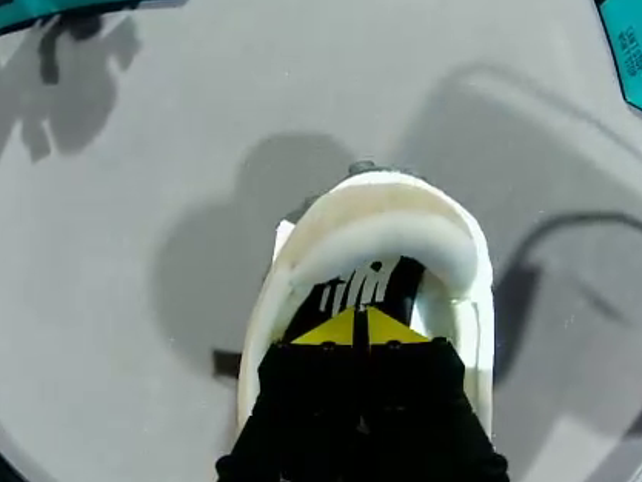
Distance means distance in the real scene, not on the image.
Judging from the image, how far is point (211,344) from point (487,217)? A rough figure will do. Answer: Roughly 0.18 metres in a straight line.
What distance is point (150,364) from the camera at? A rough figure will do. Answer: Maybe 0.18 metres.
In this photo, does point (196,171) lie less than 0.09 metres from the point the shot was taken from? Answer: no
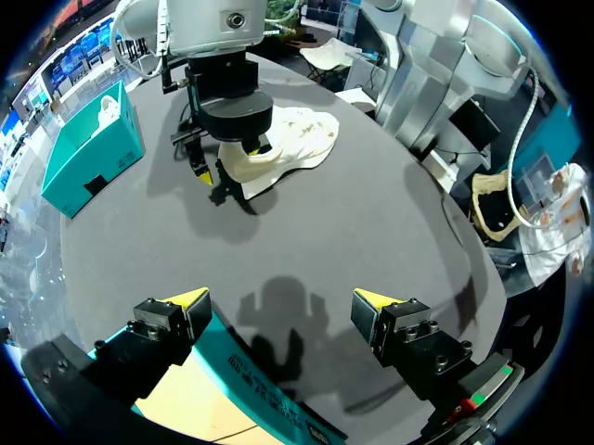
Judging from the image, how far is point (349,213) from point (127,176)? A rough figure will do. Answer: Roughly 0.52 metres in a straight line.
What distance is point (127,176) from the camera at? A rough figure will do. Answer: Maybe 0.35 metres.
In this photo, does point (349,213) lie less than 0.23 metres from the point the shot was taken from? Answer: no
